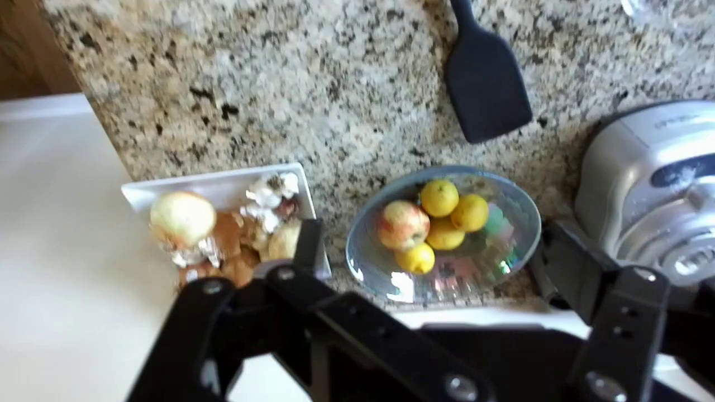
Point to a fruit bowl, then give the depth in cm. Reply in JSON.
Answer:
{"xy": [368, 224], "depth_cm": 66.0}

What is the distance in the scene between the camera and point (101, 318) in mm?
775

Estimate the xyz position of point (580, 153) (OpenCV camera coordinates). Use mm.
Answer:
(352, -77, 657)

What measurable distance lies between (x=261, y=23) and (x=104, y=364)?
0.632 m

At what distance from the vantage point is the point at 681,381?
25.58 inches

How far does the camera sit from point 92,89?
20.73 inches

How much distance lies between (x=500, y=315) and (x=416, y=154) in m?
0.341

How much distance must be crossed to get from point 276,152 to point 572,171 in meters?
0.484

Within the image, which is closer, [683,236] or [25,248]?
[683,236]

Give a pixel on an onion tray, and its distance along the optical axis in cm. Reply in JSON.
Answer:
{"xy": [217, 177], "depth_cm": 63.6}

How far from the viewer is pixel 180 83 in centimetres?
53.1

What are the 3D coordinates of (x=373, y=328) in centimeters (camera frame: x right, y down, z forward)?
(0.3, 2.7, 8.6)

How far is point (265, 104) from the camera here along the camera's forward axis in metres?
0.563

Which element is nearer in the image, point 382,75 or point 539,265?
point 382,75

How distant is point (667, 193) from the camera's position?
545 millimetres

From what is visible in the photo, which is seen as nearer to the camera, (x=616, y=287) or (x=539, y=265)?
(x=616, y=287)

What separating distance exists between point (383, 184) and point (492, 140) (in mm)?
184

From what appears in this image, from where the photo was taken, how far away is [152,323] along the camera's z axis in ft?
2.489

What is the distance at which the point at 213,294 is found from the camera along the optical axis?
10.4cm
